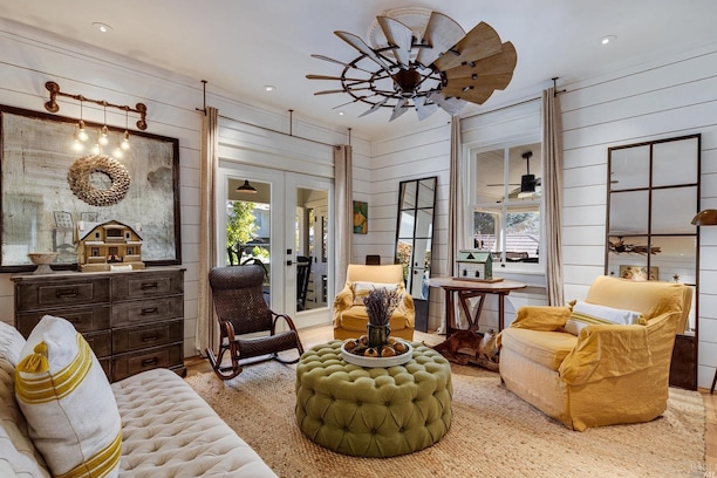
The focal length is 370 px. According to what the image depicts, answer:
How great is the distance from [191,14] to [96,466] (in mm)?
2936

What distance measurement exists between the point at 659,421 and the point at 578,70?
121 inches

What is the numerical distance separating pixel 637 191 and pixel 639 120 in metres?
0.67

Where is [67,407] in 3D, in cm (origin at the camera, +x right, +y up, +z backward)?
(-80, -46, -103)

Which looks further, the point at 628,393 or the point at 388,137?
the point at 388,137

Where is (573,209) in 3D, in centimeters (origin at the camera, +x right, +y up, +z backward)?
(220, 31, -383)

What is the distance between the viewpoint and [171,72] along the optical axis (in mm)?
3725

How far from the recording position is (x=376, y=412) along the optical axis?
6.73 ft

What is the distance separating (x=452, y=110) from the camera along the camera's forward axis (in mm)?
3013

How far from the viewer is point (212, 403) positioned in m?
2.83

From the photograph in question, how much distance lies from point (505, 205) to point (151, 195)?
3889 mm

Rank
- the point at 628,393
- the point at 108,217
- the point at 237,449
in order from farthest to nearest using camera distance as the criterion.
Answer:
the point at 108,217 > the point at 628,393 > the point at 237,449

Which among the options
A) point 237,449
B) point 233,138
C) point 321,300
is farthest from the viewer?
point 321,300

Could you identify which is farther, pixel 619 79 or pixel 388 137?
pixel 388 137

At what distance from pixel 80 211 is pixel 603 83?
4994 millimetres

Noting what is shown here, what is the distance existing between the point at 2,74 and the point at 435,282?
4.09 m

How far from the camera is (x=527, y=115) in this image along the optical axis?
418 centimetres

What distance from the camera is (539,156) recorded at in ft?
13.8

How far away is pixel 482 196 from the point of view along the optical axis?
15.5ft

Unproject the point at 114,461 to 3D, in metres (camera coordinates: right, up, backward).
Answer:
(-0.74, -0.67, -1.13)

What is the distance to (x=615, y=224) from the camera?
3.55m

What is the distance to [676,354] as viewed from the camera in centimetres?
322

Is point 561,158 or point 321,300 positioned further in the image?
point 321,300
